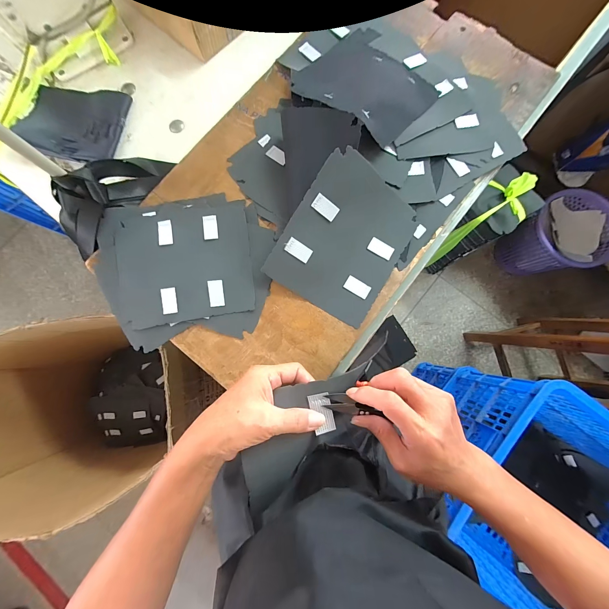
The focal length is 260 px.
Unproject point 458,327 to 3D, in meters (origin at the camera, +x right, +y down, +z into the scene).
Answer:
(0.682, 0.102, 1.153)

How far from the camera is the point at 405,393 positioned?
0.694 ft

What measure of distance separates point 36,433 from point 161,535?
946 mm

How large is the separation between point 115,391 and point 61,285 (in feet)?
2.467

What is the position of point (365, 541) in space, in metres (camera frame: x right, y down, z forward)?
(0.044, 0.171, 0.188)

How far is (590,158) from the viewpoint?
96.7cm

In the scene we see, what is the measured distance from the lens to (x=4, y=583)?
3.861ft

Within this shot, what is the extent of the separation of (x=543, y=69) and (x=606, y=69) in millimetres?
1066

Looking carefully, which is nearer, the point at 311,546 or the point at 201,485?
the point at 311,546

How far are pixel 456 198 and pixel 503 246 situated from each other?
40.05 inches

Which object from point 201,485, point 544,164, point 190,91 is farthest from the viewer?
point 544,164

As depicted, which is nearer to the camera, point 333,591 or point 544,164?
point 333,591

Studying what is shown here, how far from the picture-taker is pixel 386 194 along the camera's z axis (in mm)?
377

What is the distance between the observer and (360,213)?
14.64 inches

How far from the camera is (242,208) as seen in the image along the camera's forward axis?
0.401m

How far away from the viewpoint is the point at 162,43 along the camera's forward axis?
0.472m

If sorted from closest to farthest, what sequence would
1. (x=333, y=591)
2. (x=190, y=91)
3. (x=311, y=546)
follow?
(x=333, y=591), (x=311, y=546), (x=190, y=91)

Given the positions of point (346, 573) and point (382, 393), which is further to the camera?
point (382, 393)

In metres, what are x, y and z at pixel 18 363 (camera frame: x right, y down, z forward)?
(-0.817, 0.168, 0.743)

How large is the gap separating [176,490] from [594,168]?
1615mm

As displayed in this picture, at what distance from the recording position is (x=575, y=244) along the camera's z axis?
108.5 cm

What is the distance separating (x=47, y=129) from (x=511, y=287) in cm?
156.6

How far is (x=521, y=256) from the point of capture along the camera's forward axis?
1.099 metres
